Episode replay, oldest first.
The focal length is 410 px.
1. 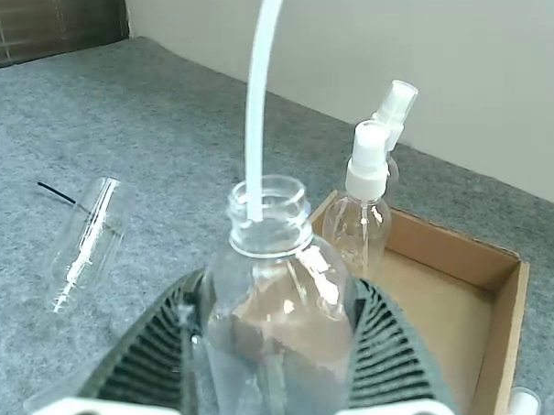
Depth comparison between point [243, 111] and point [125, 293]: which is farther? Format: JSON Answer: {"value": "point [243, 111]"}
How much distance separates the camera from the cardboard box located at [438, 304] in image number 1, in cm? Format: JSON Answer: {"value_cm": 30.6}
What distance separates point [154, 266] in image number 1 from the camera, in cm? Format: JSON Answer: {"value_cm": 32.2}
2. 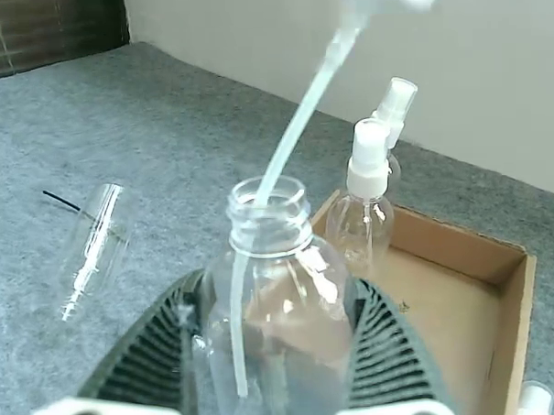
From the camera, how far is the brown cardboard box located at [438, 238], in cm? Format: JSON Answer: {"value_cm": 31.9}
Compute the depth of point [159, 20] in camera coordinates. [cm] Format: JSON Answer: {"value_cm": 65.4}
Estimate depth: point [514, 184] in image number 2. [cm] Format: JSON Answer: {"value_cm": 42.4}
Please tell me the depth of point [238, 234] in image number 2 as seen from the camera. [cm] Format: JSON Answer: {"value_cm": 10.7}
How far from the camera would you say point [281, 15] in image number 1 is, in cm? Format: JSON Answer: {"value_cm": 51.3}
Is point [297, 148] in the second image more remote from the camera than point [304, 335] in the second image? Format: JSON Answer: {"value": true}
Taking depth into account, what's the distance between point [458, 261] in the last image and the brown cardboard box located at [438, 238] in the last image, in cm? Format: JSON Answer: {"value_cm": 2.4}
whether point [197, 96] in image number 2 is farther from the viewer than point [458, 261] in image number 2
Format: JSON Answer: {"value": true}
